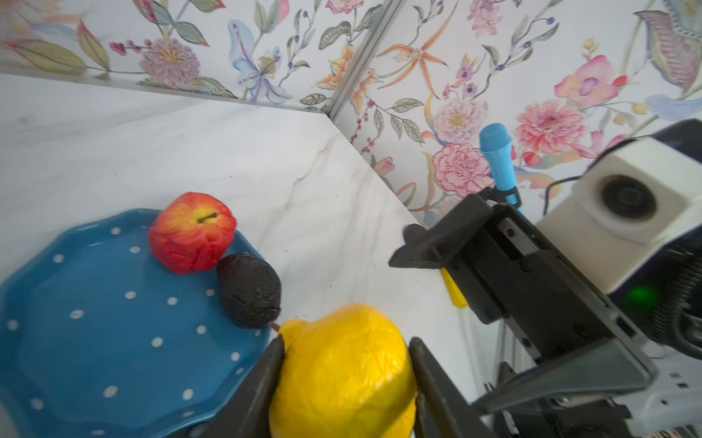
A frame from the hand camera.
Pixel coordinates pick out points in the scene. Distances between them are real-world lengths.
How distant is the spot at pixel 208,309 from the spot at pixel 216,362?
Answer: 4.8 cm.
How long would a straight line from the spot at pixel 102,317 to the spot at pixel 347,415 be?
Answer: 24.3 cm.
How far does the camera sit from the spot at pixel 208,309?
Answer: 24.6 cm.
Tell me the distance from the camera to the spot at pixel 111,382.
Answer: 18.2 cm.
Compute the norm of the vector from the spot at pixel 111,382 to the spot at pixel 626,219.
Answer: 32.9 cm.
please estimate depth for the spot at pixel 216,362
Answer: 22.5 cm.
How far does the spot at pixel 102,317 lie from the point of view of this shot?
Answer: 19.9 cm.
